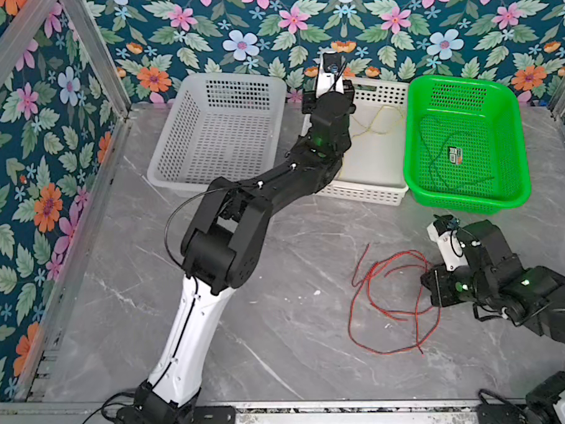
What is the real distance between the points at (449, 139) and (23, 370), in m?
1.028
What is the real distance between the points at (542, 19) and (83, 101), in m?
1.098
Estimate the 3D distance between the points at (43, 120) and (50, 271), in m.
0.315
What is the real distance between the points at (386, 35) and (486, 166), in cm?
39.7
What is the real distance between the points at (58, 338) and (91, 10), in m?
0.697
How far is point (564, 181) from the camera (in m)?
1.075
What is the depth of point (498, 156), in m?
1.110
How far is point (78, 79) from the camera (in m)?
1.063
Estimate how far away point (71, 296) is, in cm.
91.5
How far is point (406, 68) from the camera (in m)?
1.173
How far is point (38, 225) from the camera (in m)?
0.919
